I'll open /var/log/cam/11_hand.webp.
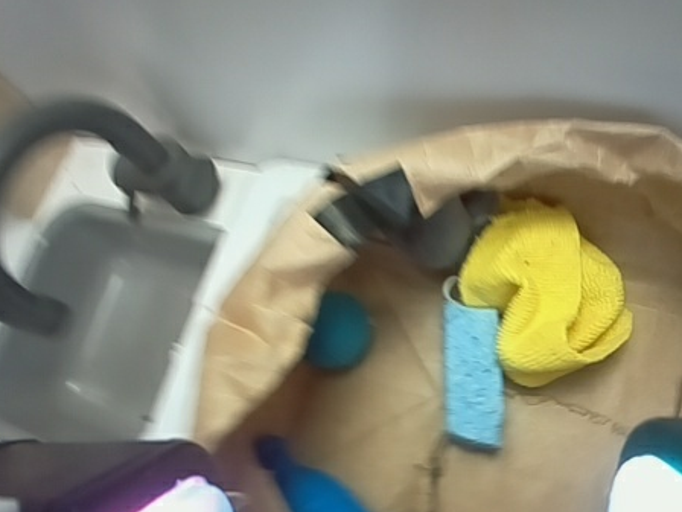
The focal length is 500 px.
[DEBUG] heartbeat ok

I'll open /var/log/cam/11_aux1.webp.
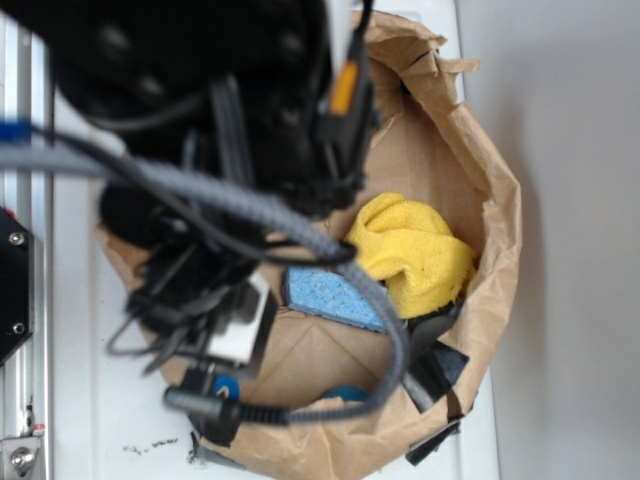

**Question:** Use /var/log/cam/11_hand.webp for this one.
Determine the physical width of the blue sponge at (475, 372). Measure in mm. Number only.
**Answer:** 27

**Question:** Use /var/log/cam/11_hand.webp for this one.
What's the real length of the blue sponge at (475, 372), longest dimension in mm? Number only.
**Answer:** 66

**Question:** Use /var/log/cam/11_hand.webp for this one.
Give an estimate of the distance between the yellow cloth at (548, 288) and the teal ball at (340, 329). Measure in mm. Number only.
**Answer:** 103

